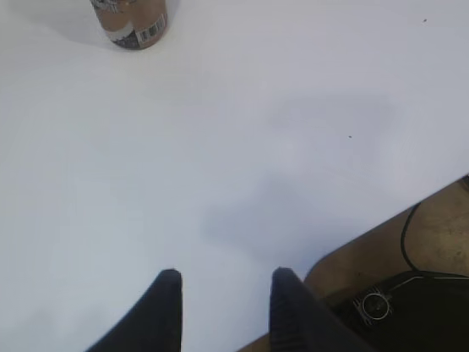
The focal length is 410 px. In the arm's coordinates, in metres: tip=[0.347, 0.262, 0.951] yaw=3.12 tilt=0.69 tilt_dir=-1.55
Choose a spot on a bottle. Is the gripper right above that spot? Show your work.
Bottle: pixel (134, 24)
Going straight down, the gripper lands at: (229, 317)
Gap right in the picture: about -0.077 m
Gap up in the picture: about 0.222 m
Picture right, in the arm's axes = (cos(yaw), sin(yaw)) = (cos(3.12), sin(3.12)) = (-1.000, 0.022)
Picture up, in the arm's axes = (-sin(yaw), cos(yaw)) = (-0.022, -1.000)
Move = gap right * picture right + gap up * picture up = -0.077 * (-1.000, 0.022) + 0.222 * (-0.022, -1.000) = (0.072, -0.224) m
New position = tip + move = (0.347, 0.262) + (0.072, -0.224) = (0.419, 0.038) m
Distance to move = sqrt(0.072^2 + (-0.224)^2) = 0.235 m
Lined up (within 0.02 m)? 0.235 >= 0.02, so no
